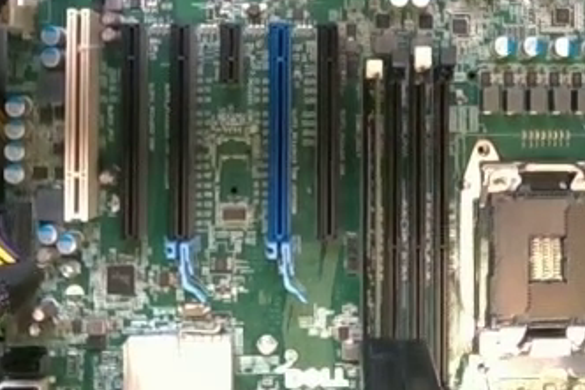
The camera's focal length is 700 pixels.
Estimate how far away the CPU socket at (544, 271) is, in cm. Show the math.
Actual size ≈ 7.6 cm
Opposite edges: (543, 335), (546, 160)
Size in pixels = √((546 - 543)² + (335 - 160)²) = 175 px
Depth = focal length · actual size / size in pixels = 700 · 7.6 / 175 = 30.4 cm
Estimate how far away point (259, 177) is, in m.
0.298
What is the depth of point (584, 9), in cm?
30.8
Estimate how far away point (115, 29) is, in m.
0.289
